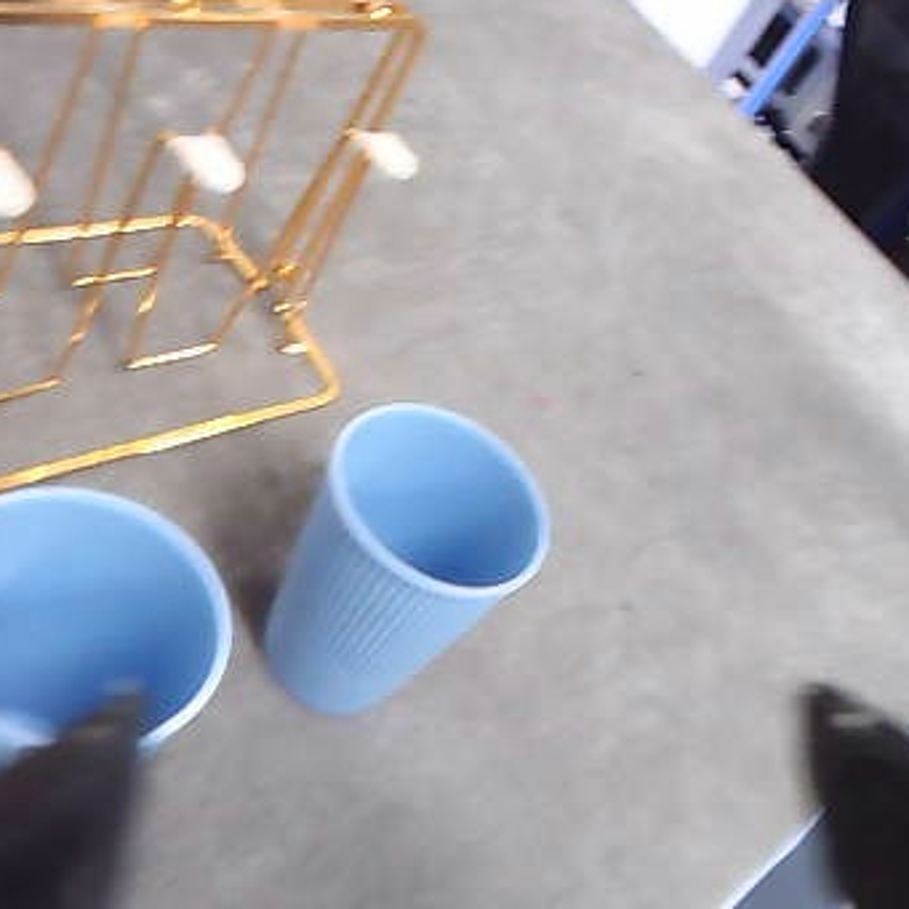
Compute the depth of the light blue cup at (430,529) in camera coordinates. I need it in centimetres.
It's about 46.7 centimetres away.
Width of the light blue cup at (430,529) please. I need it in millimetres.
Roughly 71 millimetres.
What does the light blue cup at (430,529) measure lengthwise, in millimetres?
It measures roughly 120 millimetres.
